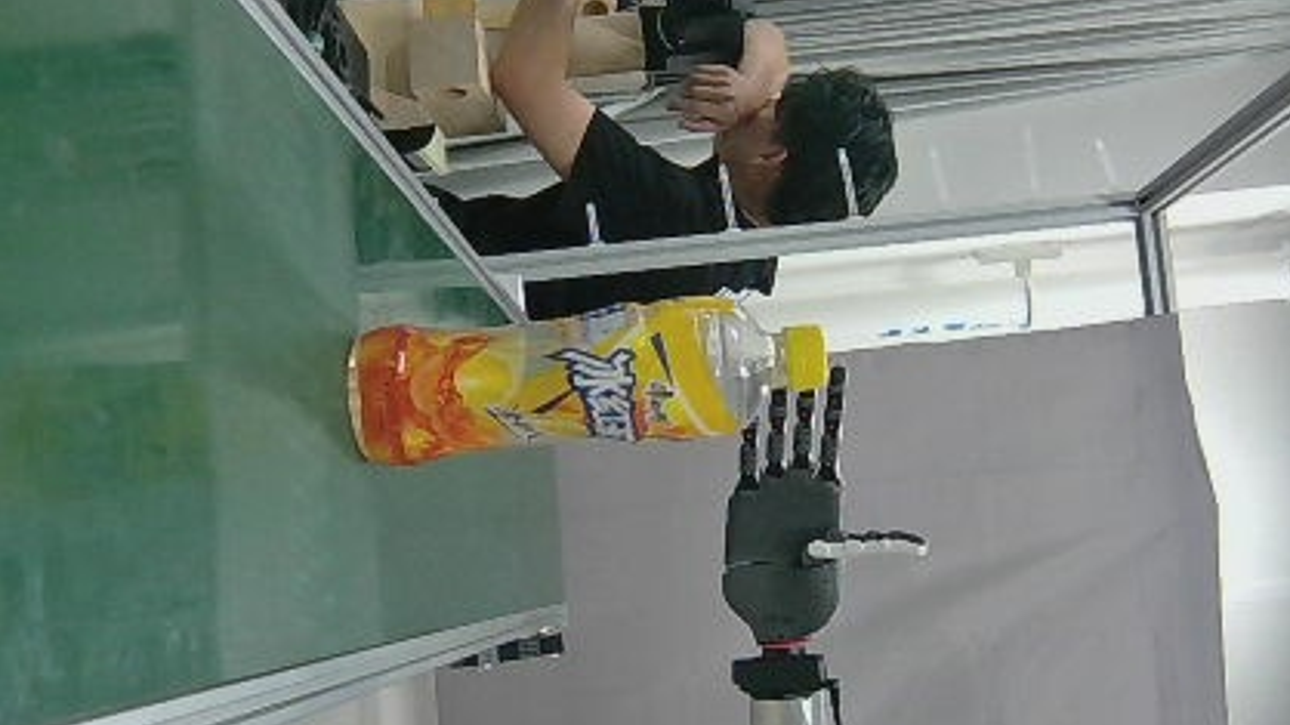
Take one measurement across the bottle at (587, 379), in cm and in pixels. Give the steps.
Actual size ≈ 5.9 cm
Opposite edges: (582, 316), (593, 436)
Size in the image = √((593 − 582)² + (436 − 316)²) = 121 px
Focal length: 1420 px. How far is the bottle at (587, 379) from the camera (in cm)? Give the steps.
Depth = focal length × actual size / size in the image = 1420 × 5.9 / 121 = 69.2 cm
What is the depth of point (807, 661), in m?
1.292
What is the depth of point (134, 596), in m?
0.385
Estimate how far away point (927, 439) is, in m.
1.689
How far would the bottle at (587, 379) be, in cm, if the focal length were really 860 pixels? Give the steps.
Depth = focal length × actual size / size in the image = 860 × 5.9 / 121 = 41.9 cm
